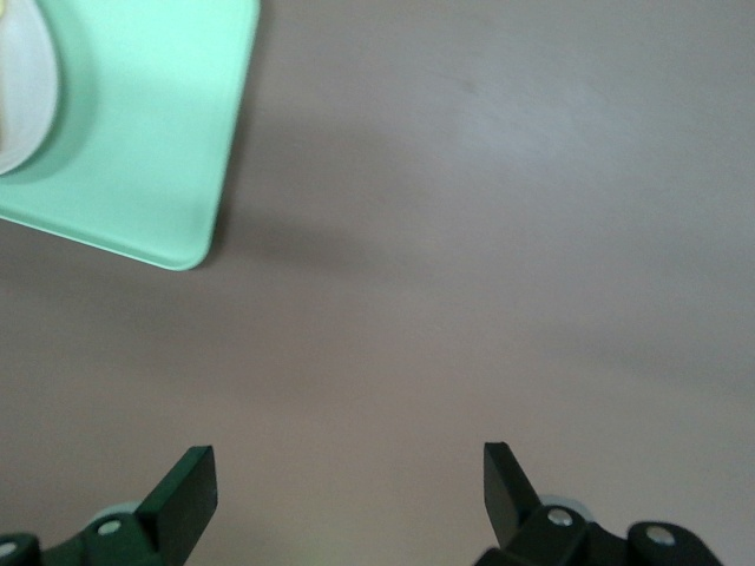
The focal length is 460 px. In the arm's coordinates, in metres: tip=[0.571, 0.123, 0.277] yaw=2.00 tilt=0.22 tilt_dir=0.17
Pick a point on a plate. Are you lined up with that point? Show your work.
Plate: pixel (27, 52)
Spot straight below the gripper: (382, 253)
Offset right in the picture: about -0.289 m
Offset up in the picture: about 0.171 m
Picture right, in the arm's axes = (cos(yaw), sin(yaw)) = (cos(2.00), sin(2.00)) = (-0.416, 0.909)
Picture up, in the arm's axes = (-sin(yaw), cos(yaw)) = (-0.909, -0.416)
Move = offset right * picture right + offset up * picture up = -0.289 * (-0.416, 0.909) + 0.171 * (-0.909, -0.416) = (-0.035, -0.334) m
New position = tip + move = (0.571, 0.123) + (-0.035, -0.334) = (0.536, -0.211) m
Distance to move = sqrt((-0.035)^2 + (-0.334)^2) = 0.336 m
Lined up (within 0.02 m)? 0.336 >= 0.02, so no
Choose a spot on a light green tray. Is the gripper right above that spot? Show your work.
Light green tray: pixel (124, 177)
Spot straight below the gripper: (382, 253)
Offset right in the picture: about -0.231 m
Offset up in the picture: about 0.070 m
Picture right, in the arm's axes = (cos(yaw), sin(yaw)) = (cos(2.00), sin(2.00)) = (-0.416, 0.909)
Picture up, in the arm's axes = (-sin(yaw), cos(yaw)) = (-0.909, -0.416)
Move = offset right * picture right + offset up * picture up = -0.231 * (-0.416, 0.909) + 0.070 * (-0.909, -0.416) = (0.032, -0.239) m
New position = tip + move = (0.571, 0.123) + (0.032, -0.239) = (0.603, -0.116) m
Distance to move = sqrt(0.032^2 + (-0.239)^2) = 0.241 m
Lined up (within 0.02 m)? 0.241 >= 0.02, so no
